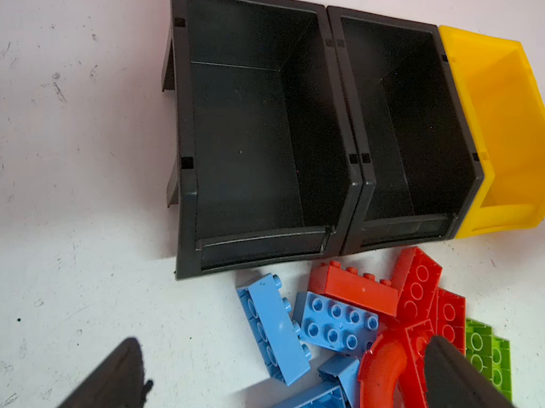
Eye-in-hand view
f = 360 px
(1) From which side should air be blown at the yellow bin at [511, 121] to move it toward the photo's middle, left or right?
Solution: right
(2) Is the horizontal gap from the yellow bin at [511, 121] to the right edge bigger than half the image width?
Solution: no
